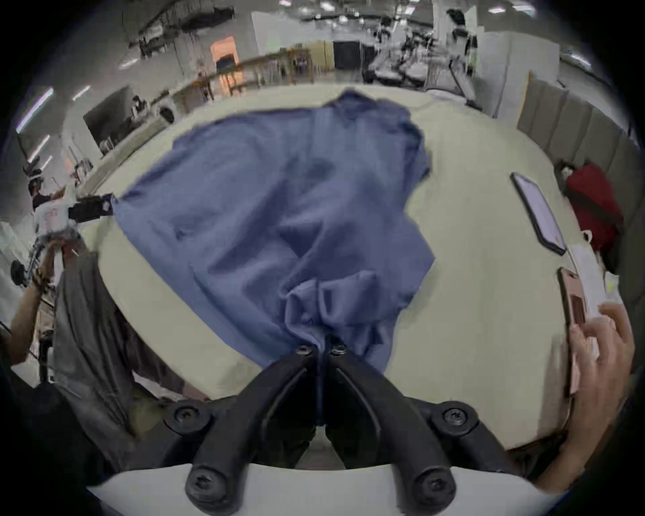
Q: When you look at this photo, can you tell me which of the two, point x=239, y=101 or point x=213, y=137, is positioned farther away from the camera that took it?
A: Point x=239, y=101.
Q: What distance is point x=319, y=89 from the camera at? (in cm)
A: 56.1 cm.
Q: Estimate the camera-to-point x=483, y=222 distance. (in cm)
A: 16.1 cm.
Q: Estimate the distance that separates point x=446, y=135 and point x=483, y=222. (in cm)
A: 25.0 cm.
